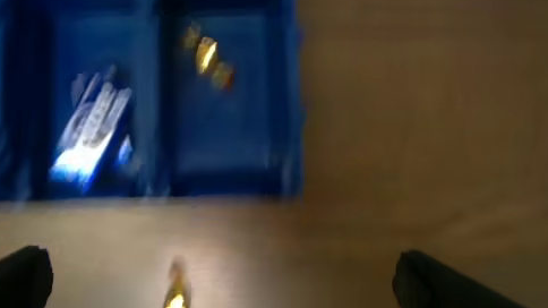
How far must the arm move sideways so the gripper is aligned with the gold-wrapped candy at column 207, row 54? left 20 mm
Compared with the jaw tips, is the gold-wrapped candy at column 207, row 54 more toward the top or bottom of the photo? top
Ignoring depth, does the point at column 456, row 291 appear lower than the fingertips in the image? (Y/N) Y
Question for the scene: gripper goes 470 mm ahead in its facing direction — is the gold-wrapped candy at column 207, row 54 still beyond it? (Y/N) N
